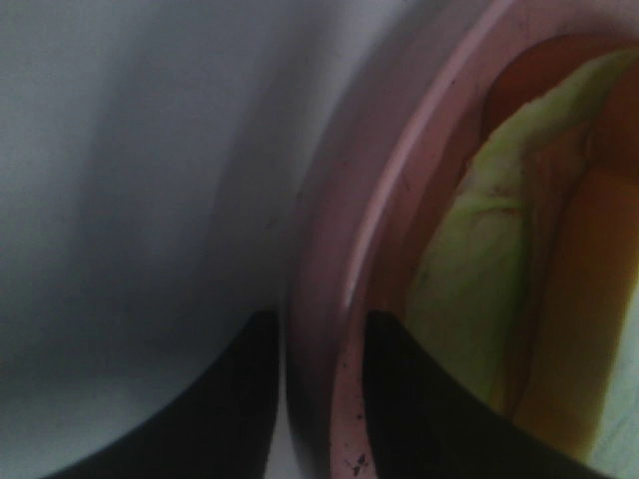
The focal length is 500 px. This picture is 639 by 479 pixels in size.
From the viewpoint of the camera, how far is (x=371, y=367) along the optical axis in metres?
0.11

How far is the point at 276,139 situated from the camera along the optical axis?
4.39 inches

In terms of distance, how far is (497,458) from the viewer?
6.4 cm

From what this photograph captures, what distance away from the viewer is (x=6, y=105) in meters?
0.08

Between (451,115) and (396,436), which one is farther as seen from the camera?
(451,115)

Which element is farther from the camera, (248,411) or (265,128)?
(265,128)

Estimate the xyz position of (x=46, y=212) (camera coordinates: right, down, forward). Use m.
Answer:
(-0.049, -0.002, 0.091)

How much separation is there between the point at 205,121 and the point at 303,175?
2.7cm

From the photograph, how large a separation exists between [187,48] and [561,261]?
9.7 cm

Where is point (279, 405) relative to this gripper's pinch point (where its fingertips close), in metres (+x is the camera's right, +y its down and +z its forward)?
(-0.011, 0.017, 0.010)

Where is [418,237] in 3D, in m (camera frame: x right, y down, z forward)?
(0.024, 0.004, 0.119)

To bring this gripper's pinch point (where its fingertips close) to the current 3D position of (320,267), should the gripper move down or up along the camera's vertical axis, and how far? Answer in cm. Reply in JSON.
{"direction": "up", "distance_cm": 2.2}

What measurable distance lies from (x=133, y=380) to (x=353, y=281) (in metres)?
0.05

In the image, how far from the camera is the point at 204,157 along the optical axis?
0.340 feet

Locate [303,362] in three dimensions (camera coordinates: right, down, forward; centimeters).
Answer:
(-0.4, 3.0, 10.7)

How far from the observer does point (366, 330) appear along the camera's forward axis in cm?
11.2

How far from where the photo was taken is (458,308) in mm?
128

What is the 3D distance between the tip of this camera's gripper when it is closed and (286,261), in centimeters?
2.3

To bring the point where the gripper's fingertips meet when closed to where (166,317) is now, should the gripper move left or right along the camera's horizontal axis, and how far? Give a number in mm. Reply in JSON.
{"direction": "left", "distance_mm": 34}

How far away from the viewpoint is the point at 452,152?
116 mm

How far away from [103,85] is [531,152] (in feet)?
0.31

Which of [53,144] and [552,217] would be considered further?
[552,217]

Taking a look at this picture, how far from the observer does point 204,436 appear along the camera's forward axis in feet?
0.23

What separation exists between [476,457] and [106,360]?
0.08 meters
